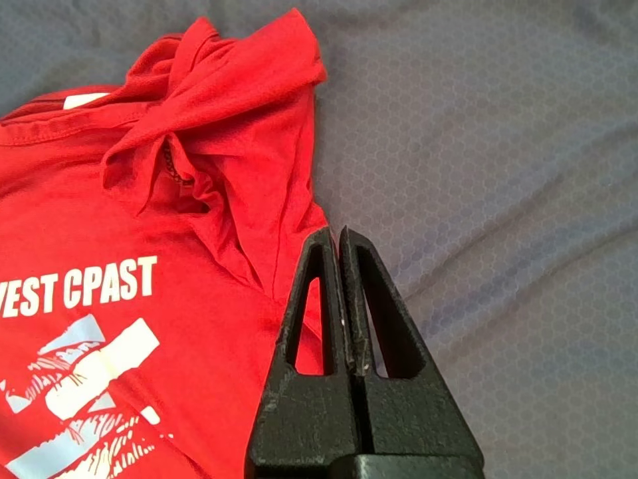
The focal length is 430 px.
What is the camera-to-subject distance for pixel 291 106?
24.7 centimetres

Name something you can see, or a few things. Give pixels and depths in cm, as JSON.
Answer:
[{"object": "dark blue-grey sheet", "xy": [539, 200], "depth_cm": 25.0}, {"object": "small white neck label", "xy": [84, 100], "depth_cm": 27.8}]

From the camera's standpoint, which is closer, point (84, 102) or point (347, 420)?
point (347, 420)

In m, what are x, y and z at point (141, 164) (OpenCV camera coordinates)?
(-0.100, -0.042, 0.236)

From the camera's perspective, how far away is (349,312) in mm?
96

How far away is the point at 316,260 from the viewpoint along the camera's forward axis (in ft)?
0.377

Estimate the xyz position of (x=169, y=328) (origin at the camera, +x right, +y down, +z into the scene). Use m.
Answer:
(-0.093, 0.056, 0.261)

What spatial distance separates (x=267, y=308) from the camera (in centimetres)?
25.6

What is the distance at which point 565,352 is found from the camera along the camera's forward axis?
0.239 meters

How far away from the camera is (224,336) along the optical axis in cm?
25.5

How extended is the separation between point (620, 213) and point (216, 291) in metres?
0.238

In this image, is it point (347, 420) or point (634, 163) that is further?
point (634, 163)

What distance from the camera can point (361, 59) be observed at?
27.4 centimetres

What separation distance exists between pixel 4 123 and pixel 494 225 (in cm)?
32.7

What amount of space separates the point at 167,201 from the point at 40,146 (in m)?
0.094

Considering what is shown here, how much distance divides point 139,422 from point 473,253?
22.5 cm

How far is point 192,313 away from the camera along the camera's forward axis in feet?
0.855

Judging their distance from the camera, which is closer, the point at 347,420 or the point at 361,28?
the point at 347,420
